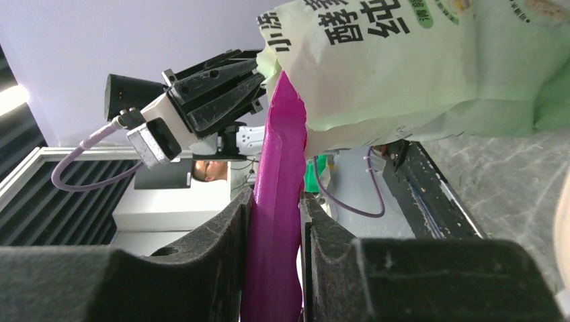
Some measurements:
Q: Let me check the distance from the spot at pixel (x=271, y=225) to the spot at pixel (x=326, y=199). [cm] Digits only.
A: 91.0
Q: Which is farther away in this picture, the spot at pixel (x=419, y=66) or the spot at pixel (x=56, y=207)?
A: spot at pixel (x=56, y=207)
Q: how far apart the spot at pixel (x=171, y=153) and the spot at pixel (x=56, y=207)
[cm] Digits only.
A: 374.4
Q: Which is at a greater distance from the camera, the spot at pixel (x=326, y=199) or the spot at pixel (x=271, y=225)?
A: spot at pixel (x=326, y=199)
